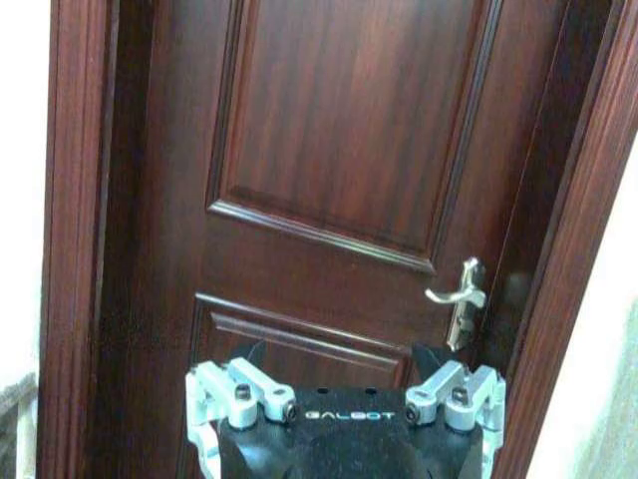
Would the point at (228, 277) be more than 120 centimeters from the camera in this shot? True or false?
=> False.
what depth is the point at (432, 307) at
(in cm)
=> 68.0 centimeters.
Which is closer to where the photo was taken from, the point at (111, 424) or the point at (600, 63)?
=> The point at (600, 63).
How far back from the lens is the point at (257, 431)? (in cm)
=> 13.3 centimeters.
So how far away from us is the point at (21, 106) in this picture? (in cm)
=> 49.8 centimeters.
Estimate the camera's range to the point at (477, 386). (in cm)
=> 14.3 centimeters.
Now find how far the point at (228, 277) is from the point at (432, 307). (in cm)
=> 42.1 centimeters.
